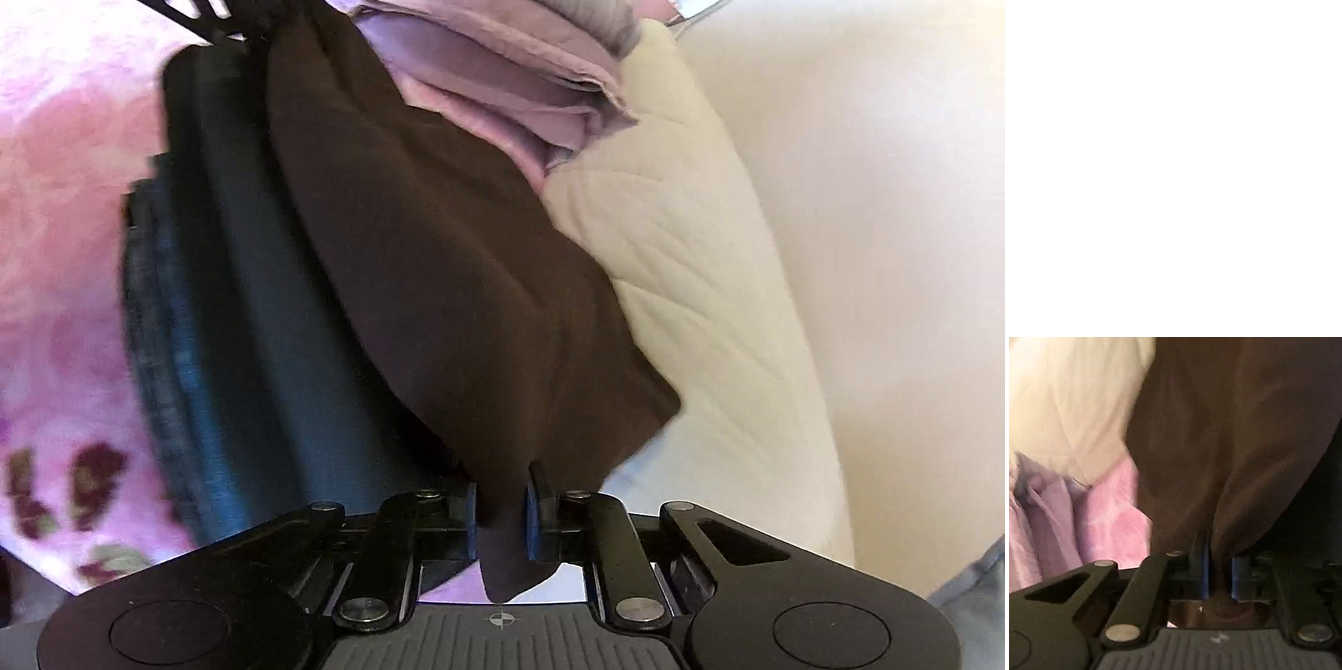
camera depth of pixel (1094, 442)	548 millimetres
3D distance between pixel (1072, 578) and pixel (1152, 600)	28 millimetres
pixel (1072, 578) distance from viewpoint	91 millimetres
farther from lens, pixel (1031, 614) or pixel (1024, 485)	pixel (1024, 485)
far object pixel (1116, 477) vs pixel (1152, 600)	pixel (1116, 477)
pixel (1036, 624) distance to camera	68 millimetres
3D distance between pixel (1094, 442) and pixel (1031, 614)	505 millimetres
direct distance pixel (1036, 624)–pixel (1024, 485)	587 millimetres
